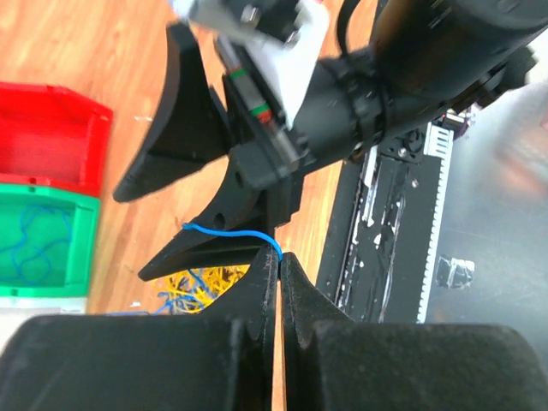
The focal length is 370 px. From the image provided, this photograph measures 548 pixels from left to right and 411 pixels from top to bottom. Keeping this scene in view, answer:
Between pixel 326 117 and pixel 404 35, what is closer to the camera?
pixel 404 35

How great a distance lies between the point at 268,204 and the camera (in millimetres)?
159

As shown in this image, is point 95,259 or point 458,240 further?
point 458,240

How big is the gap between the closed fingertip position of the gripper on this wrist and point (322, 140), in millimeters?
68

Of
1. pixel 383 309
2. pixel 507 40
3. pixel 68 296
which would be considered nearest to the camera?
pixel 507 40

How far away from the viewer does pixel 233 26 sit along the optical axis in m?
0.121

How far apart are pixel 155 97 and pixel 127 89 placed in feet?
0.133

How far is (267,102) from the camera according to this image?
16.0cm

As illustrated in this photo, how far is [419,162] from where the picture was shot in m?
0.564

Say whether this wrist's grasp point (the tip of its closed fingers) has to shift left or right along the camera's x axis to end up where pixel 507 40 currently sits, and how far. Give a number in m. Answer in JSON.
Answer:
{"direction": "right", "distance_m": 0.083}

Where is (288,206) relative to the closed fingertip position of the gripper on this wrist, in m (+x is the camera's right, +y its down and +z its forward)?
(0.005, -0.019, 0.022)

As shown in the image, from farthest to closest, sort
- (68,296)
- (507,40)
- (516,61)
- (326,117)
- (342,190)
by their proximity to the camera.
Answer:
(342,190), (68,296), (516,61), (326,117), (507,40)

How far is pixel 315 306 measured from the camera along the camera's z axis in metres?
0.087

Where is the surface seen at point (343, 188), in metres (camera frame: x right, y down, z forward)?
(0.104, -0.025, 0.551)

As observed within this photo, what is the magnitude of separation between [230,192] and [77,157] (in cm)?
42.0

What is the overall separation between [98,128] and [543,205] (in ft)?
2.216

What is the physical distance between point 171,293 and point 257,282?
0.413 meters

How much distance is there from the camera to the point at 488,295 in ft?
1.778

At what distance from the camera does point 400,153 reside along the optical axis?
0.558 m

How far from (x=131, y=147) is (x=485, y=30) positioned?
47.2 cm

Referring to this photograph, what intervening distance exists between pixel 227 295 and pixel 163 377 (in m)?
0.063

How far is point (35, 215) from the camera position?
1.569 ft

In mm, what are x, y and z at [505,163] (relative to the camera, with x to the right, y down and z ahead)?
(376, -68, 590)

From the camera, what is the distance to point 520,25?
126 millimetres

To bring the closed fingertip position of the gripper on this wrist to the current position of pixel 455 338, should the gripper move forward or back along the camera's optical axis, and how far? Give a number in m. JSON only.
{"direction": "back", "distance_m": 0.116}

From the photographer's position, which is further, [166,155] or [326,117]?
[166,155]

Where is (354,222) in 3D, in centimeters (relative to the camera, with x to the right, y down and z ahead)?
(11.8, 2.4, 54.1)
